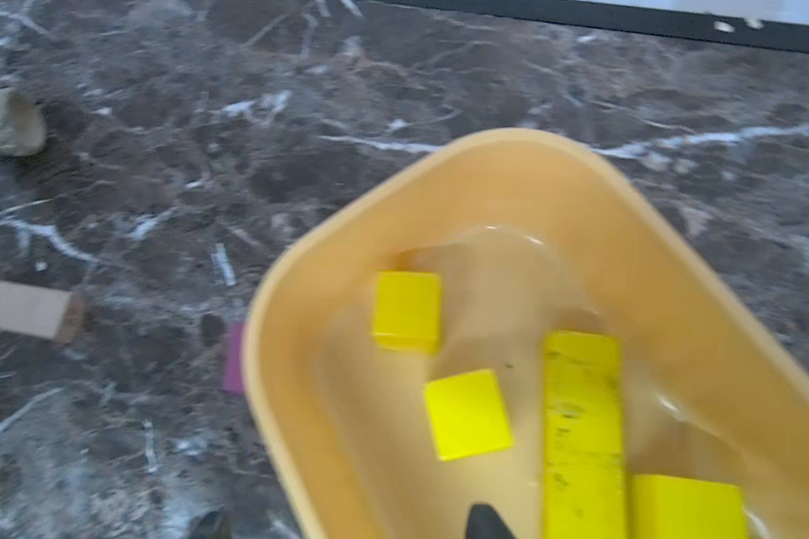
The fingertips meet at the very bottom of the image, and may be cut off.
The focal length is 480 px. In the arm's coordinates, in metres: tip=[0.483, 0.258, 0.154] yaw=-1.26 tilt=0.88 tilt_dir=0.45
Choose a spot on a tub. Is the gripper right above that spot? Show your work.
Tub: pixel (265, 369)
Spot straight below the gripper: (398, 504)
Gap right in the picture ≈ -0.046 m
Gap up in the picture ≈ 0.046 m
Picture right, in the arm's axes = (cos(yaw), sin(yaw)) = (cos(-1.26), sin(-1.26)) = (0.306, -0.952)
Picture up, in the arm's axes = (-sin(yaw), cos(yaw)) = (0.952, 0.306)
Move = gap right × picture right + gap up × picture up = -0.046 × (0.306, -0.952) + 0.046 × (0.952, 0.306) = (0.030, 0.058) m
Target = tip + move = (0.483, 0.258) + (0.030, 0.058) = (0.513, 0.316) m
Distance to move = √(0.030² + 0.058²) = 0.065 m
Lined up (within 0.02 m)? 0.065 ≥ 0.02, so no
